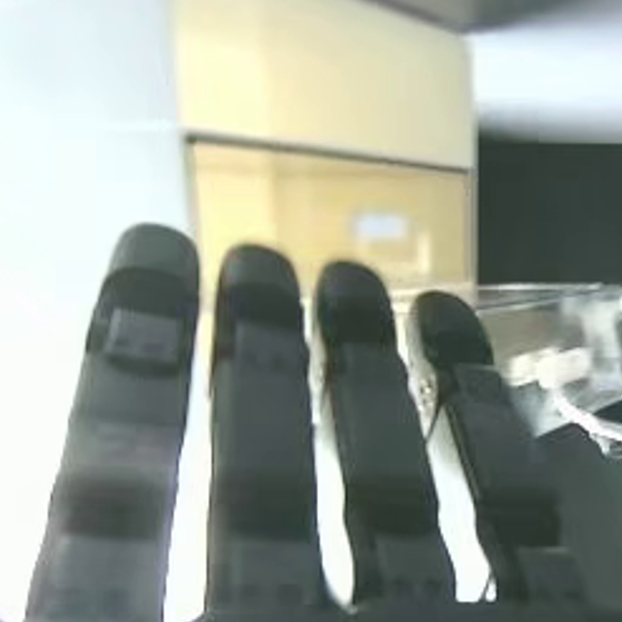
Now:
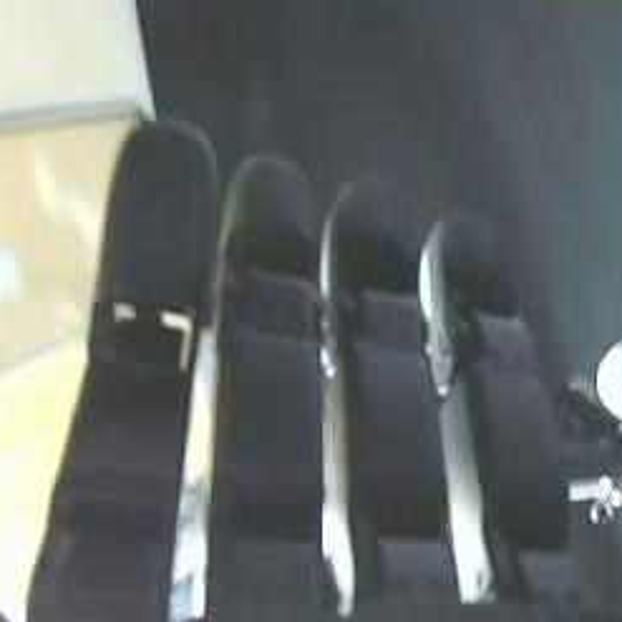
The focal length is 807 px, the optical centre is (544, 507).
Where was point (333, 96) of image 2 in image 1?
[563, 222]
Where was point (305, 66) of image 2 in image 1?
[544, 198]
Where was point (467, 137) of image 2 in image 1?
out of view
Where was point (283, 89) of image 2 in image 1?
[525, 215]
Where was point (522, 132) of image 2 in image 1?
out of view
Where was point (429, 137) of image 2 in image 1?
out of view
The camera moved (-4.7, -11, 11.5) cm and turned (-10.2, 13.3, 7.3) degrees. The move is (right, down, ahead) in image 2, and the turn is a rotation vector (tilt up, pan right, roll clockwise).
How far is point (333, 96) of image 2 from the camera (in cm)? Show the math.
Same point in image 1: (563, 222)
Lens distortion: too large to triangulate
Estimated depth ≈ 83.8 cm
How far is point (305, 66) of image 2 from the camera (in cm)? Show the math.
Same point in image 1: (544, 198)
Lens distortion: too large to triangulate
Estimated depth ≈ 82.6 cm
